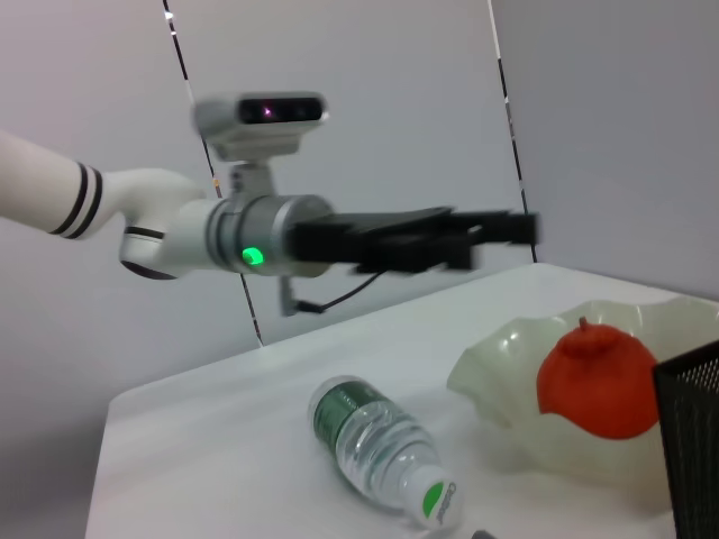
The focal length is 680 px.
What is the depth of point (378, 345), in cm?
78.0
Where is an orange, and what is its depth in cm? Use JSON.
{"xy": [595, 383], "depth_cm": 46.0}
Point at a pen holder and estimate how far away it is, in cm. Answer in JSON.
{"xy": [691, 439], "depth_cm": 29.9}
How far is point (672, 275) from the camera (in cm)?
72.1
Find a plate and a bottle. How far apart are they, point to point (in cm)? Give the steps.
Plate: pixel (506, 372), depth ≈ 53.9 cm
Bottle: pixel (382, 450), depth ≈ 42.6 cm
Offset in the image plane ≈ 10.5 cm
Depth offset = 53.9 − 42.6 = 11.3 cm
Straight-line distance = √(offset in the image plane² + depth offset²) = √(10.5² + 11.3²) = 15.4 cm
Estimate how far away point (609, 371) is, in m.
0.462
